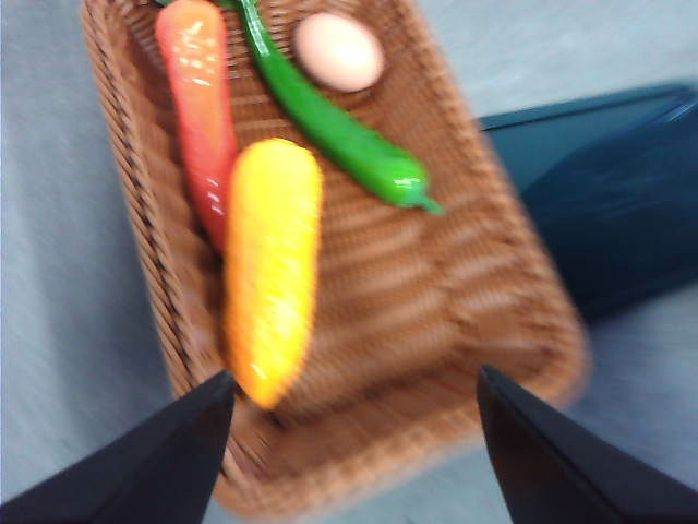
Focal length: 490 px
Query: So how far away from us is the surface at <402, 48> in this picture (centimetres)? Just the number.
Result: 32.7
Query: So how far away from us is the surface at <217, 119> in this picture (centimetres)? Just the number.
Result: 28.1
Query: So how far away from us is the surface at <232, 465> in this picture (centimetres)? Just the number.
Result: 20.3
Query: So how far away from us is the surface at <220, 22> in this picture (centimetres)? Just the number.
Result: 28.5
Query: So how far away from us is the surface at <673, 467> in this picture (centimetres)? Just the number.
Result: 31.0
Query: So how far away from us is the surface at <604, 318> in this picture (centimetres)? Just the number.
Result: 33.7
